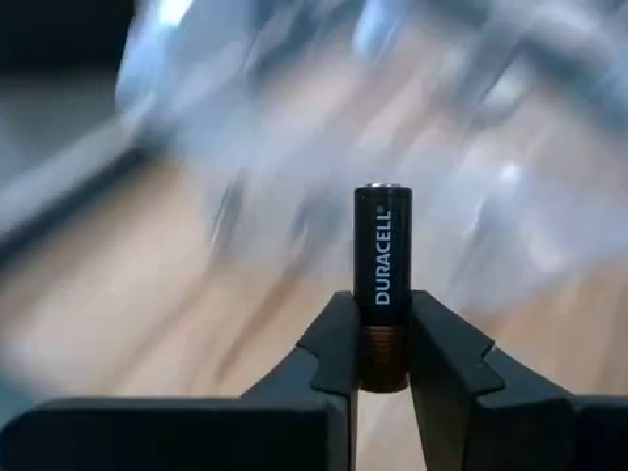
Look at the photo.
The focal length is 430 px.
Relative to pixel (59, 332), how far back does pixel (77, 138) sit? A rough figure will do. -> 7 cm
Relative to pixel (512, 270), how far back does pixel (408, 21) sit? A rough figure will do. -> 13 cm
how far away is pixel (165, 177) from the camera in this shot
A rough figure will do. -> 31 cm
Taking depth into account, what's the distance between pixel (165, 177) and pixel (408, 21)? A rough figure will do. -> 31 cm
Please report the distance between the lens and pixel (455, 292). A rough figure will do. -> 30 cm
